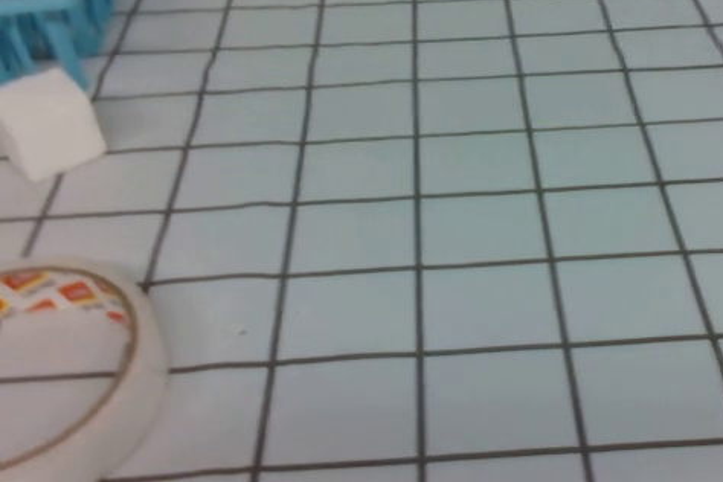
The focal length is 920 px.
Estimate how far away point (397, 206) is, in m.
0.335
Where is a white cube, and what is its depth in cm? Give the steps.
Pixel: (49, 124)
Edge pixels: (26, 77), (63, 170)
Size in pixels = sqrt((63 - 26)**2 + (170 - 77)**2) = 100 px
Physical size ~ 3.7 cm
Depth = focal length * physical size / size in pixels = 920 * 3.7 / 100 = 34.0 cm
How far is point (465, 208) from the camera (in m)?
0.334
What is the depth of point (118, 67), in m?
0.399
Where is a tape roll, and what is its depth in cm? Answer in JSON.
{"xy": [46, 475], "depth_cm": 24.3}
